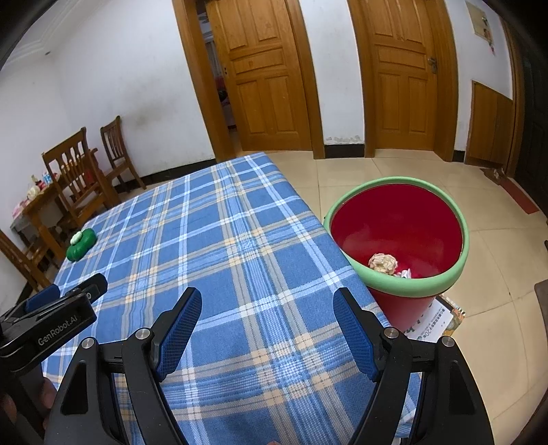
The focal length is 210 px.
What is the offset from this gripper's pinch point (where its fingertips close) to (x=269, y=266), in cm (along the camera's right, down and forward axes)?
(-0.2, -0.2, 9.5)

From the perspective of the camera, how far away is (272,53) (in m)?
1.329

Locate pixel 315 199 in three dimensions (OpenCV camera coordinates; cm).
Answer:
(28.6, -21.4, 127.5)

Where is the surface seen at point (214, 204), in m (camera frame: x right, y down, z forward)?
(-0.092, -0.049, 0.344)

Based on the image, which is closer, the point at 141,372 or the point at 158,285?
the point at 141,372

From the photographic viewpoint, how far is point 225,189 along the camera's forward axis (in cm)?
37.5

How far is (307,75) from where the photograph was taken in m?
1.252

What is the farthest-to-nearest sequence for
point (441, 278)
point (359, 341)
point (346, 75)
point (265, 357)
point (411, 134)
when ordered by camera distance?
1. point (411, 134)
2. point (346, 75)
3. point (441, 278)
4. point (265, 357)
5. point (359, 341)

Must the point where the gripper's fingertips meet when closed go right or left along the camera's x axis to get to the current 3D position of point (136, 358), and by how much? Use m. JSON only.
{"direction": "left", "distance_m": 0.049}

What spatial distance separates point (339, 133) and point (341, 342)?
1739 mm

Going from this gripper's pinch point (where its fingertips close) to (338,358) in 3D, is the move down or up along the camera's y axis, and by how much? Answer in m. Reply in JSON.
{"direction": "down", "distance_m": 0.059}

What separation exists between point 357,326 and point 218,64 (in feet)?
8.223

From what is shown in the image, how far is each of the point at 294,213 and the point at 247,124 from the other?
2.000 meters

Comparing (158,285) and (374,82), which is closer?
(158,285)

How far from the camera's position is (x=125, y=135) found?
1.703 metres

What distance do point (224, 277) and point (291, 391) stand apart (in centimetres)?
13.8

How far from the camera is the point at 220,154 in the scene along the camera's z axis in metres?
1.831

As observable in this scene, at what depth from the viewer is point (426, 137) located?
5.011 feet

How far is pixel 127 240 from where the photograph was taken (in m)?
0.325

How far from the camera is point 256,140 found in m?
2.022

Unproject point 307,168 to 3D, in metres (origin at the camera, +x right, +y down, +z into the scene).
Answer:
(0.297, -0.519, 1.605)

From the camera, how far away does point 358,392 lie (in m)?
0.111

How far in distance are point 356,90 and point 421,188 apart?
1.439 metres

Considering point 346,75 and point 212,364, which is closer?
point 212,364

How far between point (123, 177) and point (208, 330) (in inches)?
105.08

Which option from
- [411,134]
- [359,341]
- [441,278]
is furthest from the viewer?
[411,134]

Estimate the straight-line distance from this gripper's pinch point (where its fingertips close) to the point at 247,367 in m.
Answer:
0.075
